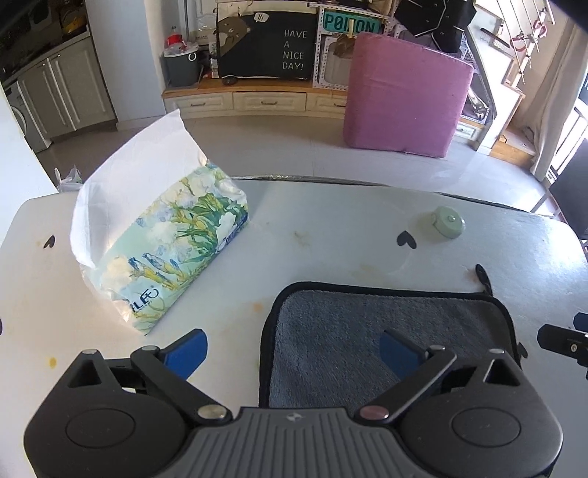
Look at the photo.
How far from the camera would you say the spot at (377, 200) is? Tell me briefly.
The distance between the lens and the spot at (377, 200) is 34.5 cm.
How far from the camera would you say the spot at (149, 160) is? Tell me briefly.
The distance between the lens and the spot at (149, 160) is 20.5 cm.
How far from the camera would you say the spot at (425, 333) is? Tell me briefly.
The distance between the lens and the spot at (425, 333) is 25.2 cm.
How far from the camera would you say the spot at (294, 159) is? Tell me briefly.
The distance between the lens and the spot at (294, 159) is 143.8 cm.
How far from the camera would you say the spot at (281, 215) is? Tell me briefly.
The distance between the lens and the spot at (281, 215) is 32.2 cm.
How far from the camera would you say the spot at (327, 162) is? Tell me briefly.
The distance between the lens and the spot at (327, 162) is 144.6 cm.
